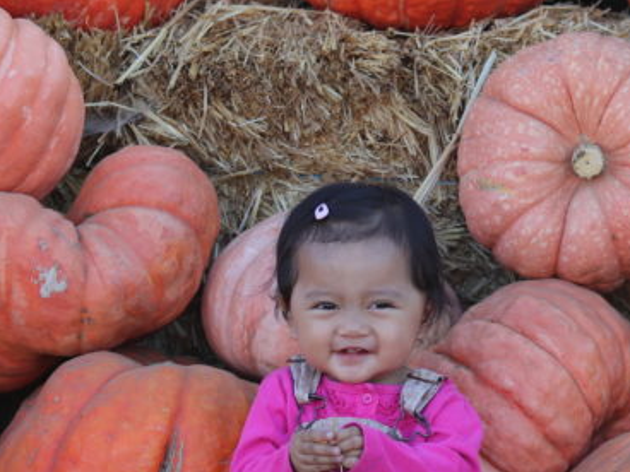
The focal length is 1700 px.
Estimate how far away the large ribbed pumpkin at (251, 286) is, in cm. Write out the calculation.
Edge pixels: (250, 227), (260, 378)
Actual size ≈ 34.4 cm
Size in pixels = √((260 − 250)² + (378 − 227)²) = 151 px
Depth = focal length × actual size / size in pixels = 1700 × 34.4 / 151 = 387.3 cm
